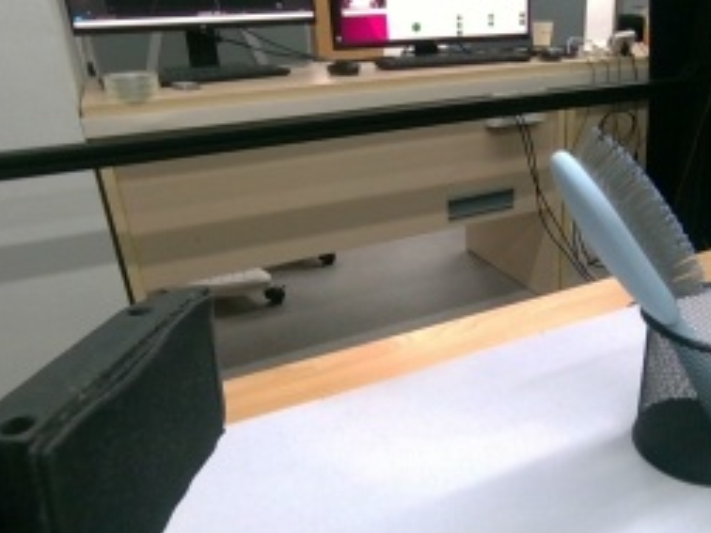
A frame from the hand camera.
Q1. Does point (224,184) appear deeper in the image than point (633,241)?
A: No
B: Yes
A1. B: Yes

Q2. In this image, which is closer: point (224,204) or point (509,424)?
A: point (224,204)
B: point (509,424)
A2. B: point (509,424)

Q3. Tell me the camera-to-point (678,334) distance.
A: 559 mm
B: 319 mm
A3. B: 319 mm

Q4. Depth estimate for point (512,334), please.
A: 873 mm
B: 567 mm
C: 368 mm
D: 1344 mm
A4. B: 567 mm

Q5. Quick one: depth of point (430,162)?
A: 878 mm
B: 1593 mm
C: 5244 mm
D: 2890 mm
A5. B: 1593 mm

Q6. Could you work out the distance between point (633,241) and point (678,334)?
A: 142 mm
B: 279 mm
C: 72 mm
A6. C: 72 mm

